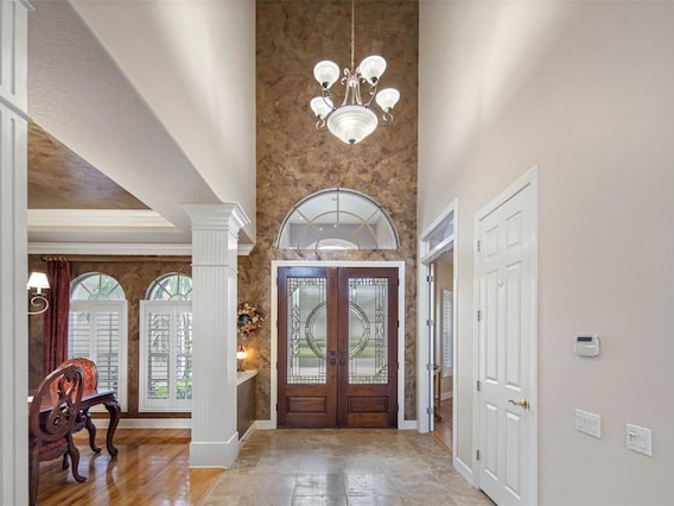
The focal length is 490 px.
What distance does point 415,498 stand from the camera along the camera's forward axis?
4.07 metres

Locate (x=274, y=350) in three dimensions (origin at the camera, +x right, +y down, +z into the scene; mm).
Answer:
(-878, 1379, 6828)

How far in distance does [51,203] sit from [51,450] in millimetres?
2870

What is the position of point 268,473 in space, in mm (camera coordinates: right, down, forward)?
(-662, 2133, 4695)

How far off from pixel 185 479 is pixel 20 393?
11.7 feet

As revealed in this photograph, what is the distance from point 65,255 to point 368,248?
169 inches

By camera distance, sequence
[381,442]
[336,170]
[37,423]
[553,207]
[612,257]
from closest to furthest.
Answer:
[612,257]
[553,207]
[37,423]
[381,442]
[336,170]

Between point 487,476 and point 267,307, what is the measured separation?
12.5 feet

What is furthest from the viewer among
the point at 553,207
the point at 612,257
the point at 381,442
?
the point at 381,442

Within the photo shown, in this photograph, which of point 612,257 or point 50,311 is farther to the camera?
point 50,311

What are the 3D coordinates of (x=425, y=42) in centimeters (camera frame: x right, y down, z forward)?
(122, -291, 674)

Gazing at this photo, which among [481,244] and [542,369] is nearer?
[542,369]

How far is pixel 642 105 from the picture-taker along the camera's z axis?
6.72ft

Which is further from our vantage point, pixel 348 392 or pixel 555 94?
pixel 348 392

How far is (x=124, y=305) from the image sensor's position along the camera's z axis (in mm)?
7015

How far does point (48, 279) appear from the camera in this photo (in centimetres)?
675

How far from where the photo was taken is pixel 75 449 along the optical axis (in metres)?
4.52

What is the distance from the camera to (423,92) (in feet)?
22.5

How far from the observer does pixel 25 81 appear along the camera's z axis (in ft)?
4.72

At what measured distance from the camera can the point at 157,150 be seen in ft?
9.88

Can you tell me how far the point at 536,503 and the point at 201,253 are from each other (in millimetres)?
3533

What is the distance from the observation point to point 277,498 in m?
4.05

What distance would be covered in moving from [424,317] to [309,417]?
83.6 inches
